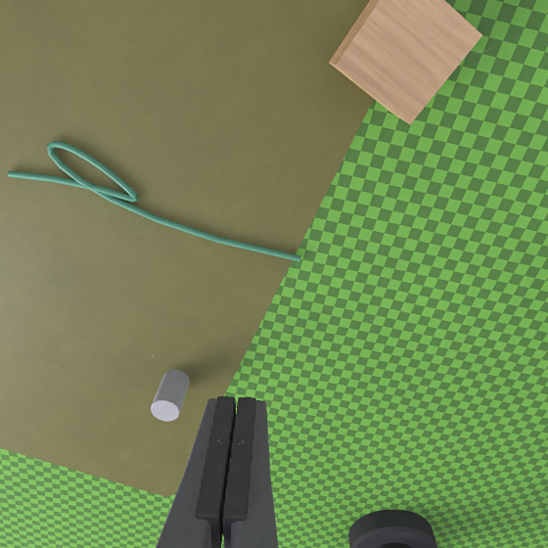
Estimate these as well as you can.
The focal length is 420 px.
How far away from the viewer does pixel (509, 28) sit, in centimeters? Depth: 22.8 centimeters.
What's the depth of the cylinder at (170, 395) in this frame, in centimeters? Roughly 32.7 centimeters.
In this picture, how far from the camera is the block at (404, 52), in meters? About 0.194 meters from the camera.
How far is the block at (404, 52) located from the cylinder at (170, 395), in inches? 11.0 inches
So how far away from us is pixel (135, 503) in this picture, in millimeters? About 446 millimeters.
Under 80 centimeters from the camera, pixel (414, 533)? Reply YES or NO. YES.
